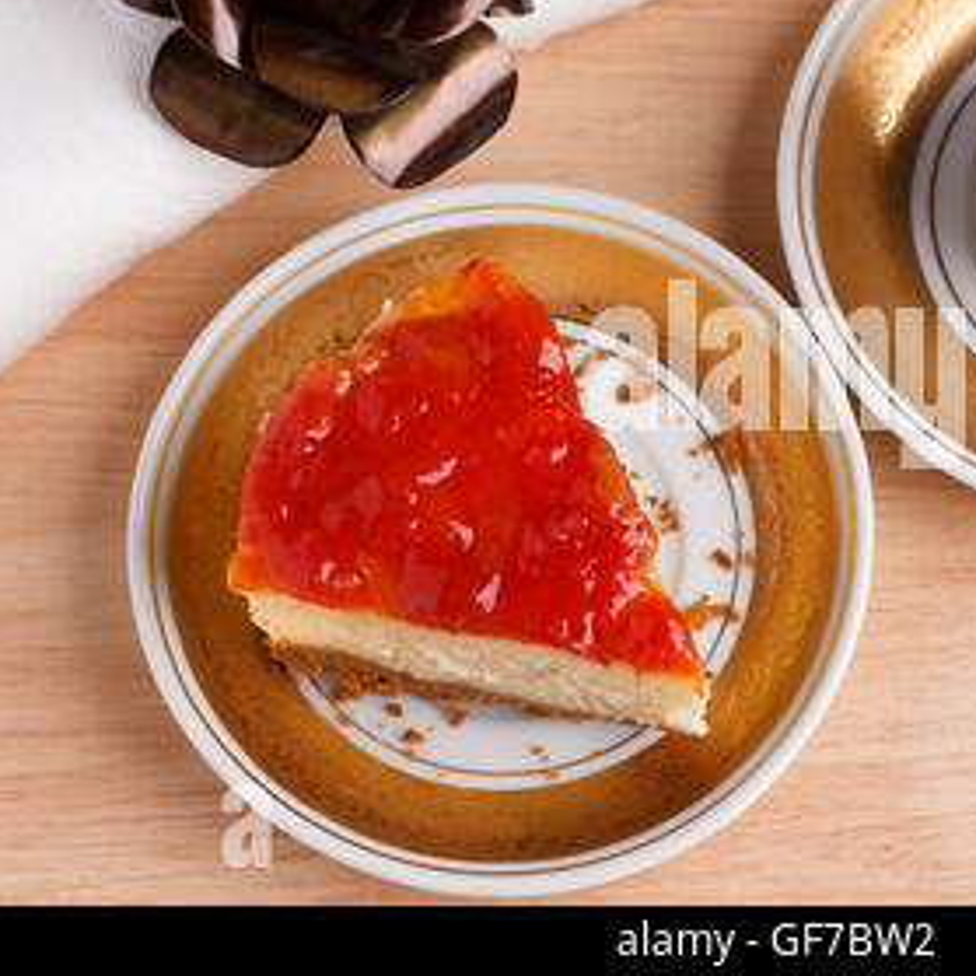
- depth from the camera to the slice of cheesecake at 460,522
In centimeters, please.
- around 45.6 cm
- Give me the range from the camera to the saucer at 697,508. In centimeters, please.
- around 47.0 cm
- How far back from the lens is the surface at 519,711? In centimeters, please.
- around 46.3 cm
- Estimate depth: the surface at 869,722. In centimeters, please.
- around 47.0 cm
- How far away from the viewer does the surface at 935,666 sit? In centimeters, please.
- around 47.2 cm
